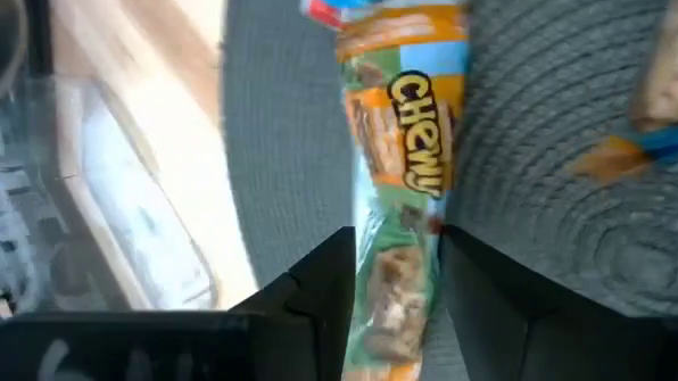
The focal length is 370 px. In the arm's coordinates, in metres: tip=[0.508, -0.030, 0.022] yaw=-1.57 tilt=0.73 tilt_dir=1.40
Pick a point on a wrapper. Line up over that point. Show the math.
Wrapper: pixel (403, 38)
Where the gripper would land: (401, 244)
Error right in the image ≈ 0.002 m
Error up in the image ≈ 0.057 m
Image right, in the arm's axes = (cos(yaw), sin(yaw)) = (cos(-1.57), sin(-1.57)) = (0.001, -1.000)
Image up, in the arm's axes = (-sin(yaw), cos(yaw)) = (1.000, 0.001)
Move = error right × image right + error up × image up = 0.002 × (0.001, -1.000) + 0.057 × (1.000, 0.001) = (0.057, -0.002) m
Goal = tip + move = (0.508, -0.030) + (0.057, -0.002) = (0.565, -0.032) m
Length of the move = √(0.057² + (-0.002)²) = 0.057 m
Already lined up (within 0.02 m)? 0.057 ≥ 0.02, so no
